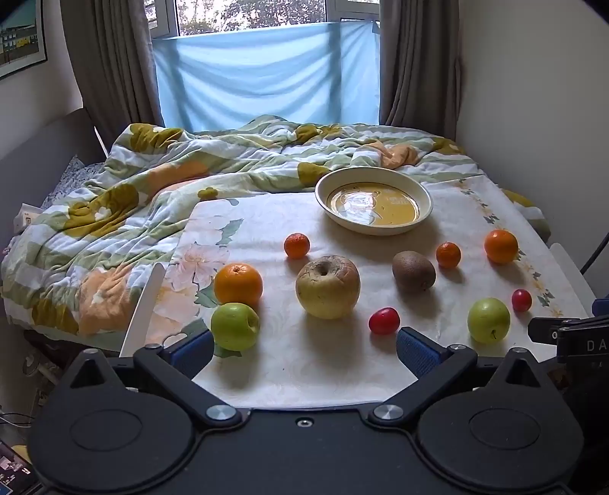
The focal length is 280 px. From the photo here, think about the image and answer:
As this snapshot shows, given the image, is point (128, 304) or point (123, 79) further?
point (123, 79)

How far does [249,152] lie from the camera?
1.01 meters

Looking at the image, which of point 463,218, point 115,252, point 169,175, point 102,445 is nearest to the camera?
point 102,445

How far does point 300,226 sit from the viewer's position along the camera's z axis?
0.45 meters

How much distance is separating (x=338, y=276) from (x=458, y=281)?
0.617 ft

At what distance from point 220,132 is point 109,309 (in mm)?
1108

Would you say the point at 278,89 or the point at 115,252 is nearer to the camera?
the point at 115,252

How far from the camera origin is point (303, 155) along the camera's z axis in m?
1.08

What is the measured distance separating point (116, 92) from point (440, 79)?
1.76 m

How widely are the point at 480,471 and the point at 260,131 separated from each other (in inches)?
54.42

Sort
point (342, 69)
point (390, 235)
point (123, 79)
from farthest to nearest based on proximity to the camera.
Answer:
1. point (342, 69)
2. point (123, 79)
3. point (390, 235)

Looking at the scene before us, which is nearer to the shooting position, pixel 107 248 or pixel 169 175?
pixel 107 248

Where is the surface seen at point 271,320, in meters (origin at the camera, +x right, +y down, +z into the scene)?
(-0.039, 0.062, 0.324)

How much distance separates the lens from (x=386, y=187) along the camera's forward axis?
51.2 centimetres

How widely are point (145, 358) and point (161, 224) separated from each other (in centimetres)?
80.8

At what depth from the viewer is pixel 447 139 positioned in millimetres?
1180

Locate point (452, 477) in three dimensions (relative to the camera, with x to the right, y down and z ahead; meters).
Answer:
(0.028, 0.040, 0.037)

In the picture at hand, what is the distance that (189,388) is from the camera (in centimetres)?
6.8

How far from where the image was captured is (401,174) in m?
0.50

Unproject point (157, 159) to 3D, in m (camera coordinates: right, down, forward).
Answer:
(-0.588, -0.423, 0.965)

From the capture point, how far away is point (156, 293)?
13.46 inches

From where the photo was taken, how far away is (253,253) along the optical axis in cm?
40.6

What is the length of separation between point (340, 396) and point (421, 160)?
1.03 m
